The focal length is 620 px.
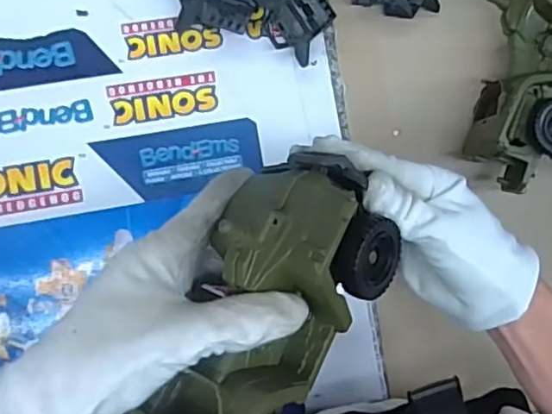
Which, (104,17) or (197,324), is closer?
(197,324)

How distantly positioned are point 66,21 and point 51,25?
1.2 cm

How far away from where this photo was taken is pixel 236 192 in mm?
350

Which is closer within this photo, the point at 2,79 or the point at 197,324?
the point at 197,324

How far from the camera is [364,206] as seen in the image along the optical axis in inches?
13.27

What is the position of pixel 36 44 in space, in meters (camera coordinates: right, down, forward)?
(-0.189, -0.131, 0.512)

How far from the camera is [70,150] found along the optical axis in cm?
51.1

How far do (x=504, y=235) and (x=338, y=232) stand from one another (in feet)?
0.367

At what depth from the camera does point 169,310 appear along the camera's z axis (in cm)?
29.4

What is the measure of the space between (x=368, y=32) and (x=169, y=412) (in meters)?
0.344

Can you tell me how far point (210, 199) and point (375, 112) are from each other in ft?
0.737

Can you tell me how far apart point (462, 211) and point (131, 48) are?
0.310 meters

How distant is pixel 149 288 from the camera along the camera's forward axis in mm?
302

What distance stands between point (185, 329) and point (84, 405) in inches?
2.11

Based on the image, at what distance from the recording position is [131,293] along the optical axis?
0.301 metres

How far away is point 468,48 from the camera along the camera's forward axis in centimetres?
51.2

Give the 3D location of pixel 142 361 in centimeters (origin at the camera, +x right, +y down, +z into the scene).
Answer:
(-5.7, 6.8, 28.3)

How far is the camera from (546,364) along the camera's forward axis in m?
0.345

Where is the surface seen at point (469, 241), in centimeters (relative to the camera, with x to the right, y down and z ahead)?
(10.7, 1.9, 33.3)

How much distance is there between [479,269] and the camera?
13.05 inches
